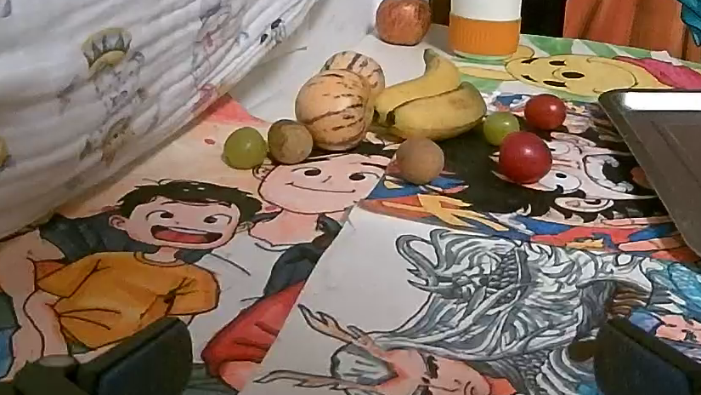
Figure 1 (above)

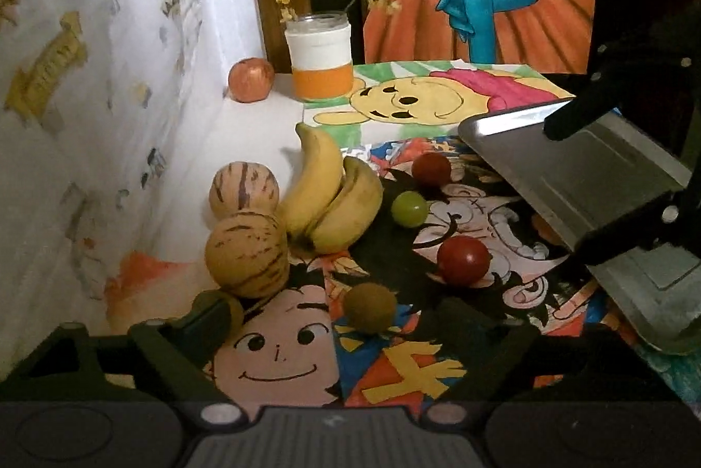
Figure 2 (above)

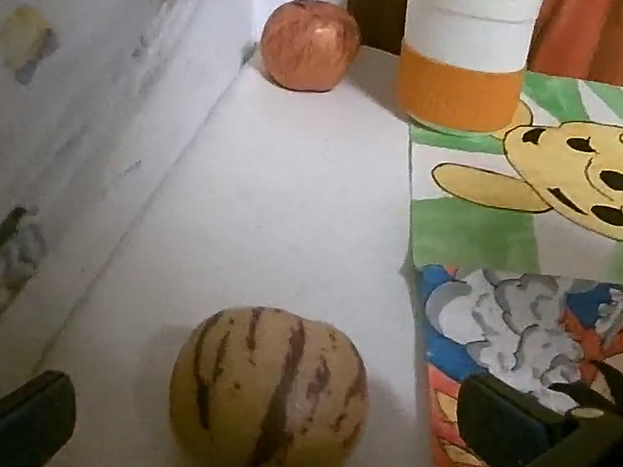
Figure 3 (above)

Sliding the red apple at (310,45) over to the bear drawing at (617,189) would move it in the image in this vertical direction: down.
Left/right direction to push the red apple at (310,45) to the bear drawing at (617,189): right.
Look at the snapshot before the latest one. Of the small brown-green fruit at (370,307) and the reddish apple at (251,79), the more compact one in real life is the small brown-green fruit.
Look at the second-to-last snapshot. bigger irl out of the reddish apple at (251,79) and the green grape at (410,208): the reddish apple
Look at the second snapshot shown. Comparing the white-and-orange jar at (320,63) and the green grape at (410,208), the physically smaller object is the green grape.
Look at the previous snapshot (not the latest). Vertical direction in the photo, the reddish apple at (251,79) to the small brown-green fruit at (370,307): down.
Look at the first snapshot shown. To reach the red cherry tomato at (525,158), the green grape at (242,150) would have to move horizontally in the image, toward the right.
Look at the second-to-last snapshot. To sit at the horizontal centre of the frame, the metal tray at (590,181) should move left.
